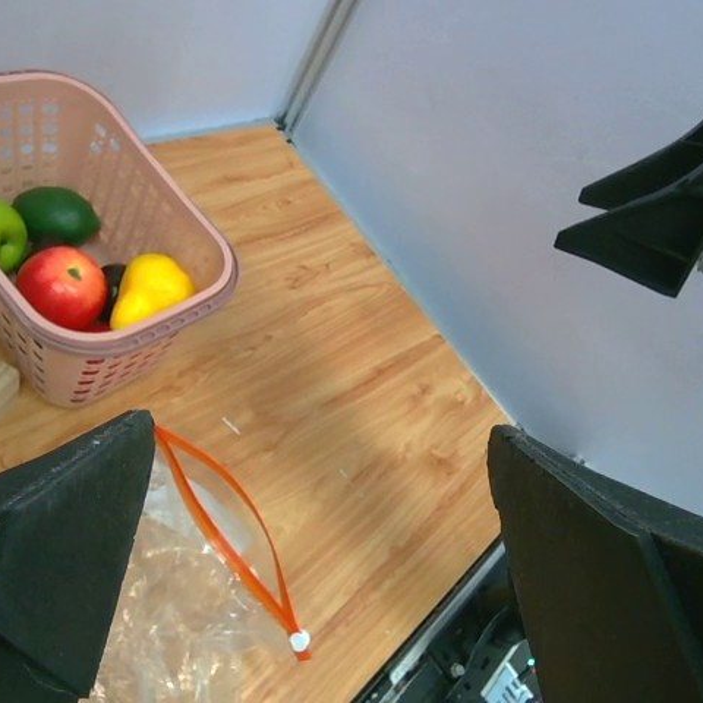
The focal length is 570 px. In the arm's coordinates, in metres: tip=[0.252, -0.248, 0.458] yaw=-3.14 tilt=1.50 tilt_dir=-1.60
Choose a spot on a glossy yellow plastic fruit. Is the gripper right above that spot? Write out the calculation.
Glossy yellow plastic fruit: pixel (154, 284)
Where the gripper would land: (105, 655)
Offset right in the picture ≈ -0.040 m (measured parallel to the ground, though from here the point appears right of the landing spot)
Offset up in the picture ≈ 0.298 m
Picture right, in the arm's axes = (cos(yaw), sin(yaw)) = (cos(-3.14), sin(-3.14)) = (-1.000, -0.002)
Picture up, in the arm's axes = (-sin(yaw), cos(yaw)) = (0.002, -1.000)
Move = offset right × picture right + offset up × picture up = -0.040 × (-1.000, -0.002) + 0.298 × (0.002, -1.000) = (0.041, -0.298) m
New position = tip + move = (0.252, -0.248) + (0.041, -0.298) = (0.293, -0.546) m
Length of the move = √(0.041² + (-0.298)²) = 0.301 m
Lined up (within 0.02 m)? 0.301 ≥ 0.02, so no
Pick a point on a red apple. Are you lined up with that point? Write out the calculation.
Red apple: pixel (63, 281)
Where the gripper would land: (105, 655)
Offset right in the picture ≈ -0.116 m
Offset up in the picture ≈ 0.275 m
Picture right, in the arm's axes = (cos(yaw), sin(yaw)) = (cos(-3.14), sin(-3.14)) = (-1.000, -0.002)
Picture up, in the arm's axes = (-sin(yaw), cos(yaw)) = (0.002, -1.000)
Move = offset right × picture right + offset up × picture up = -0.116 × (-1.000, -0.002) + 0.275 × (0.002, -1.000) = (0.117, -0.275) m
New position = tip + move = (0.252, -0.248) + (0.117, -0.275) = (0.369, -0.523) m
Length of the move = √(0.117² + (-0.275)²) = 0.299 m
Lined up (within 0.02 m)? 0.299 ≥ 0.02, so no
